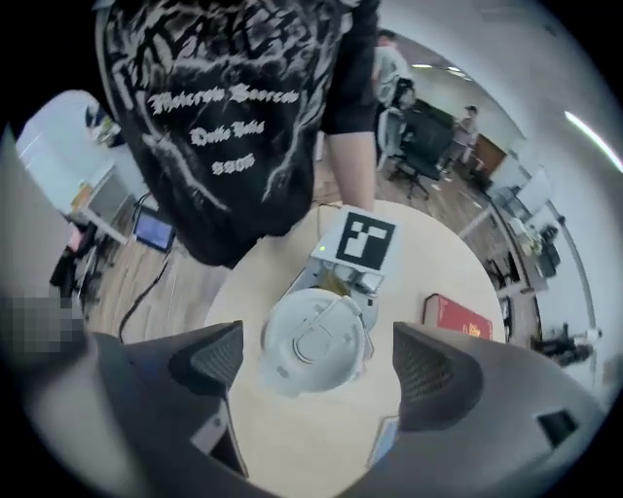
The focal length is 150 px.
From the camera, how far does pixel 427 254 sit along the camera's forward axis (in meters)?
0.399

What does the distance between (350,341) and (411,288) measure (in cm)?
32.6

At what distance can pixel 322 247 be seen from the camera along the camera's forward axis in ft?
0.577

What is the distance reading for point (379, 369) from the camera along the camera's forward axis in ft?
0.804

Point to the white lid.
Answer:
(312,339)

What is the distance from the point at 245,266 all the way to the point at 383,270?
288 mm

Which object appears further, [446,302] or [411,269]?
[411,269]

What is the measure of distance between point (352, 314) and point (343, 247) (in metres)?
0.081

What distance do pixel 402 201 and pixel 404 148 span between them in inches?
32.78

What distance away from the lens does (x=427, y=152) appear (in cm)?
148.0

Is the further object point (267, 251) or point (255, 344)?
point (267, 251)

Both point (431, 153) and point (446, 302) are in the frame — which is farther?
point (431, 153)

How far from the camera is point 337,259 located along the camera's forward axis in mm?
176

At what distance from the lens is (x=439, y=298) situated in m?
0.282

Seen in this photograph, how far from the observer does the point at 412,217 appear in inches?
18.57

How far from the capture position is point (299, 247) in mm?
363

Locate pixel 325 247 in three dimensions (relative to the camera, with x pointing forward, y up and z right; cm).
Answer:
(17.5, 0.4, 1.3)

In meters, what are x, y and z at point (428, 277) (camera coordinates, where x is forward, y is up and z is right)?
(0.360, -0.076, 0.330)
